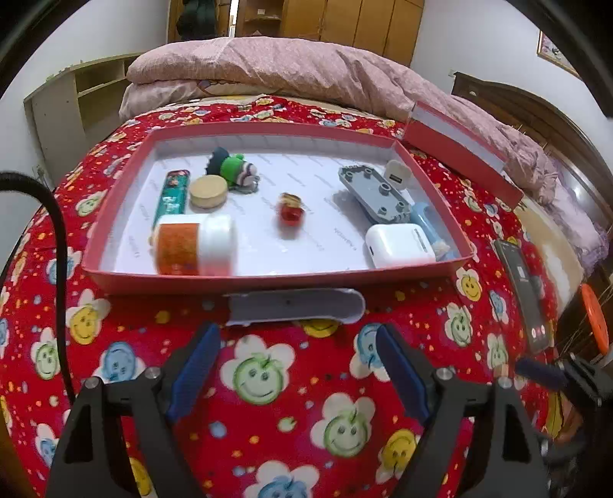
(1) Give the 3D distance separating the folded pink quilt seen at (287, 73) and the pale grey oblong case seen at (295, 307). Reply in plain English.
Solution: The distance separating the folded pink quilt seen at (287, 73) and the pale grey oblong case seen at (295, 307) is roughly 25.8 inches.
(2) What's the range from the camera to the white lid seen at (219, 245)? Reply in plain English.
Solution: The white lid seen at (219, 245) sits 4.4 inches from the camera.
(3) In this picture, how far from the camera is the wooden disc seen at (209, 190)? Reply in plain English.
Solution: The wooden disc seen at (209, 190) is at a depth of 6.6 inches.
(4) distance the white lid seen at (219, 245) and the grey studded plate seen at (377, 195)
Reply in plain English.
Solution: In the real scene, the white lid seen at (219, 245) and the grey studded plate seen at (377, 195) are separated by 5.5 inches, point to point.
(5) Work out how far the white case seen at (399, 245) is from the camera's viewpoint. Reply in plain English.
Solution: Relative to the camera, the white case seen at (399, 245) sits at a depth of 6.2 inches.
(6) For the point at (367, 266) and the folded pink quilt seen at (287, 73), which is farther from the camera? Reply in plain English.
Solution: In this photo, of the point at (367, 266) and the folded pink quilt seen at (287, 73), the more distant one is the folded pink quilt seen at (287, 73).
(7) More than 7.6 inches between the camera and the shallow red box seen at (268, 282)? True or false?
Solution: False.
